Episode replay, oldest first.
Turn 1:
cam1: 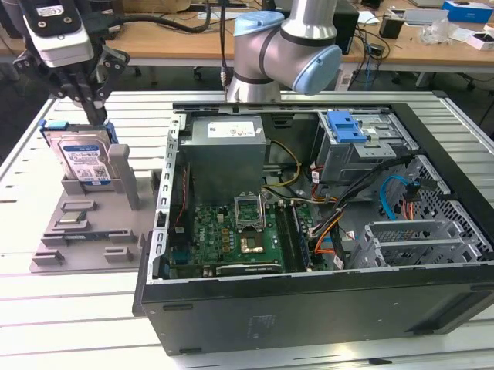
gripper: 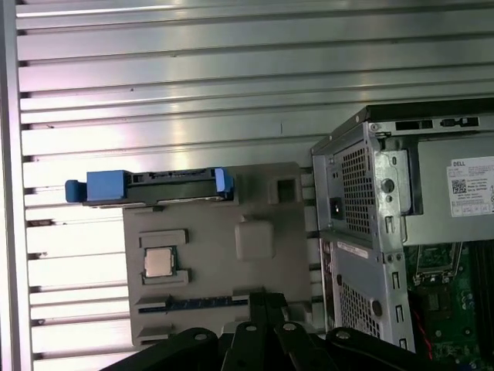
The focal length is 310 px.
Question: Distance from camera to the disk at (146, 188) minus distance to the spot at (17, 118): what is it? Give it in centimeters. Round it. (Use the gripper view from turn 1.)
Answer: -15cm.

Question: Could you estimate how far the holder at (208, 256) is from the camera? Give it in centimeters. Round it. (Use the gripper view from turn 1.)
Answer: 37cm.

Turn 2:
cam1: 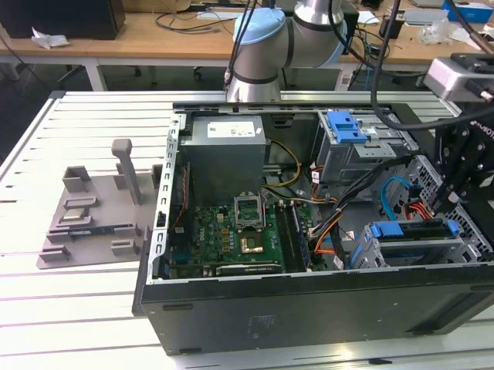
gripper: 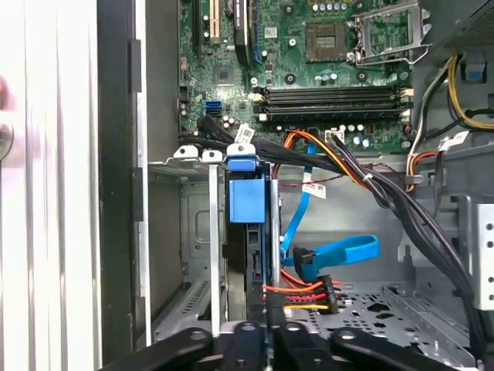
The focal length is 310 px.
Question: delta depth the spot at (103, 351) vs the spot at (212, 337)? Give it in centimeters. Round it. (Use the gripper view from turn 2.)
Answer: 7cm.

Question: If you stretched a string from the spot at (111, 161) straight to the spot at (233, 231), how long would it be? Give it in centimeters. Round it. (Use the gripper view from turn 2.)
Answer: 8cm.

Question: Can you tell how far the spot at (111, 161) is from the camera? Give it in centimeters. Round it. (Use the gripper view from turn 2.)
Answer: 17cm.

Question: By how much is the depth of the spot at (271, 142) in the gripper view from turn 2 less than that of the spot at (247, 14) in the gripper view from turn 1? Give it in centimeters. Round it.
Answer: 13cm.

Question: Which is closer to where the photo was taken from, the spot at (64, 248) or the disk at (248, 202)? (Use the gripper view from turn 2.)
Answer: The disk at (248, 202).

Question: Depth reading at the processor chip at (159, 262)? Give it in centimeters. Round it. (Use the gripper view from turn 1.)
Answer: 36cm.

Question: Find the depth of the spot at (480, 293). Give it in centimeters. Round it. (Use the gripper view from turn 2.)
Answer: 17cm.

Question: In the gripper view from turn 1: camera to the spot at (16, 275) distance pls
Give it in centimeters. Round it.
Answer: 37cm.

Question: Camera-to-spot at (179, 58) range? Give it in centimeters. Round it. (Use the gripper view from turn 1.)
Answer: 39cm.

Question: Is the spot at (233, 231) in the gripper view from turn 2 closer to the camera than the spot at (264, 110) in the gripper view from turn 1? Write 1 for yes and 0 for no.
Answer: 1

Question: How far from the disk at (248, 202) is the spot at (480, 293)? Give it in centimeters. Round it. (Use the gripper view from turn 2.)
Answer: 14cm.

